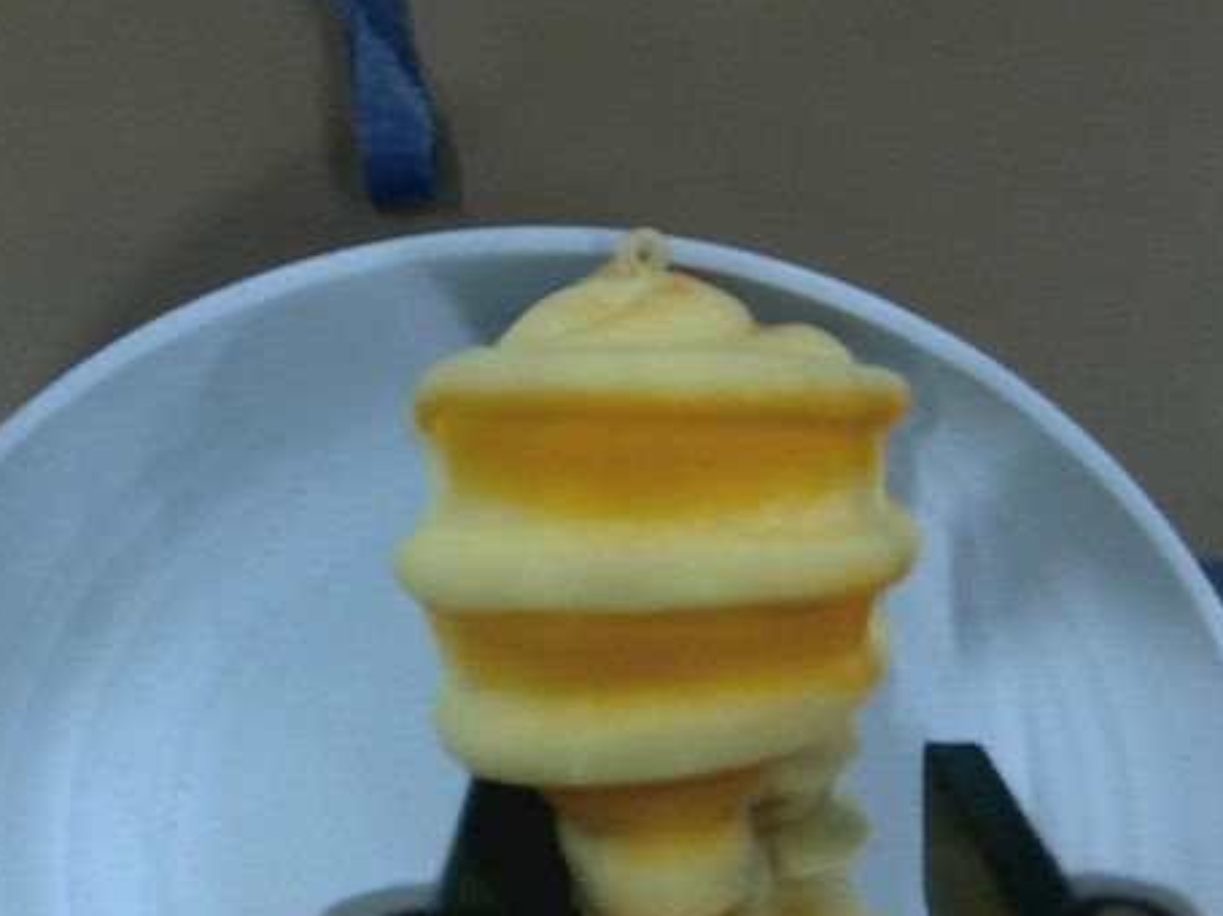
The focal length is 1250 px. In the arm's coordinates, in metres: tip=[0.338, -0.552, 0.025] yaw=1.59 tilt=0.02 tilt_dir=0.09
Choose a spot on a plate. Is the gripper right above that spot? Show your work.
Plate: pixel (119, 726)
Where the gripper would land: (731, 823)
Offset right in the picture ≈ -0.088 m
Offset up in the picture ≈ 0.004 m
Picture right, in the arm's axes = (cos(yaw), sin(yaw)) = (cos(1.59), sin(1.59)) = (-0.019, 1.000)
Picture up, in the arm's axes = (-sin(yaw), cos(yaw)) = (-1.000, -0.019)
Move = offset right × picture right + offset up × picture up = -0.088 × (-0.019, 1.000) + 0.004 × (-1.000, -0.019) = (-0.002, -0.088) m
Goal = tip + move = (0.338, -0.552) + (-0.002, -0.088) = (0.336, -0.640) m
Distance to move = √((-0.002)² + (-0.088)²) = 0.088 m
Lined up (within 0.02 m)? 0.088 ≥ 0.02, so no
